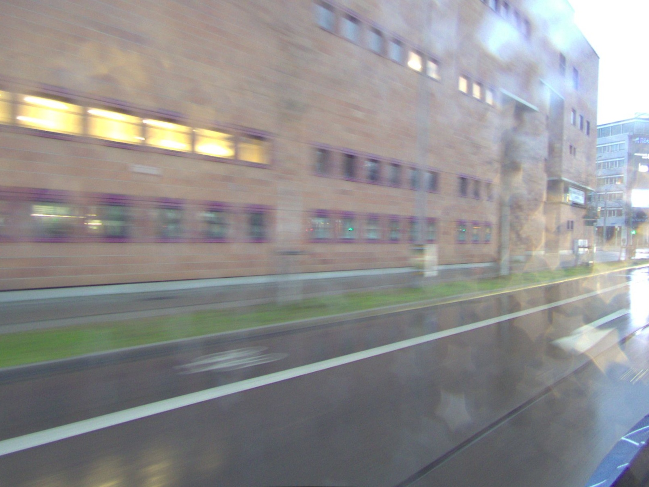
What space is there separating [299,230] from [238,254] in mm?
2166

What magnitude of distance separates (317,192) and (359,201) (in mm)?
1897

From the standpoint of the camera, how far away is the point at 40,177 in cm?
775

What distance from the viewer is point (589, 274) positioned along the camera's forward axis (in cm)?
1849

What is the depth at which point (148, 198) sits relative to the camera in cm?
911

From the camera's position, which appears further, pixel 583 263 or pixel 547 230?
pixel 547 230

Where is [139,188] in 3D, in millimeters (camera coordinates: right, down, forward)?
(-4197, -1211, 8997)

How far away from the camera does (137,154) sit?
352 inches

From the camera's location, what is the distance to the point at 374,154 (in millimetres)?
14124

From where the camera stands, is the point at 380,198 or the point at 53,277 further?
the point at 380,198

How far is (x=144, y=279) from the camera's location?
9145 millimetres

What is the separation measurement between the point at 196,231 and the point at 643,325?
942 cm

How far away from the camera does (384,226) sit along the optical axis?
1466cm

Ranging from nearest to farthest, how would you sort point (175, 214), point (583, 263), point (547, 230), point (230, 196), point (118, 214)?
point (118, 214) → point (175, 214) → point (230, 196) → point (583, 263) → point (547, 230)

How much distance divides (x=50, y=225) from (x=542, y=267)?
19.9 m

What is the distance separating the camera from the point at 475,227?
19360 mm

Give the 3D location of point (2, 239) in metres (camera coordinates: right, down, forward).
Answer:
(-6.06, -0.08, 7.39)

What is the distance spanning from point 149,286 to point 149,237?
3.59 feet

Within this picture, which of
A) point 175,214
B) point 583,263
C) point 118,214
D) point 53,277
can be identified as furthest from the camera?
point 583,263

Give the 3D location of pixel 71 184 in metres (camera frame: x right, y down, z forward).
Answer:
(-5.22, -1.17, 8.11)

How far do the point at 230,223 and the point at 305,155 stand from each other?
322 cm

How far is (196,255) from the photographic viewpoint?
392 inches
